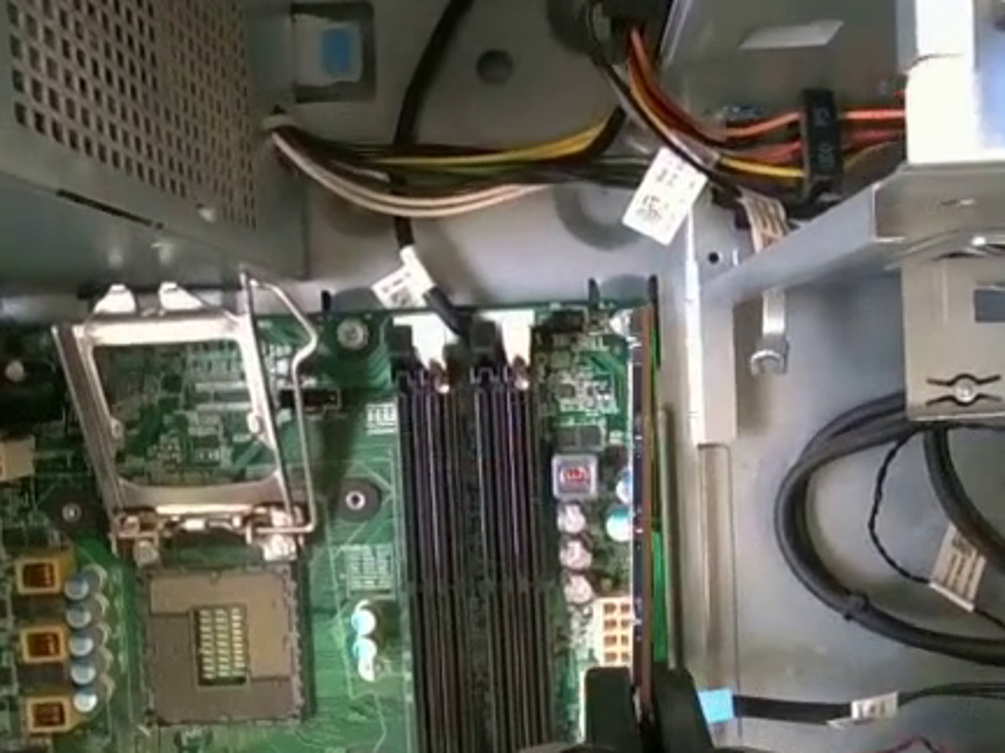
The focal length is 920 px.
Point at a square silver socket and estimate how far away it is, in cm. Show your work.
Position in the image: (224, 640)
Edge pixels: (146, 649), (299, 642)
Size in pixels = √((299 − 146)² + (649 − 642)²) = 153 px
Actual size ≈ 4.0 cm
Distance = focal length × actual size ÷ size in pixels = 920 × 4.0 ÷ 153 = 24.1 cm
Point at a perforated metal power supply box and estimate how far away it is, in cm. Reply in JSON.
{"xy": [66, 31], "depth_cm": 12.8}
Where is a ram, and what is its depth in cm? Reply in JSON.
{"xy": [645, 496], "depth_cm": 23.6}
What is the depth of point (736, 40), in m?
0.182
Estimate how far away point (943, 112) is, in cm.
9.6
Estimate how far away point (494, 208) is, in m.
0.248
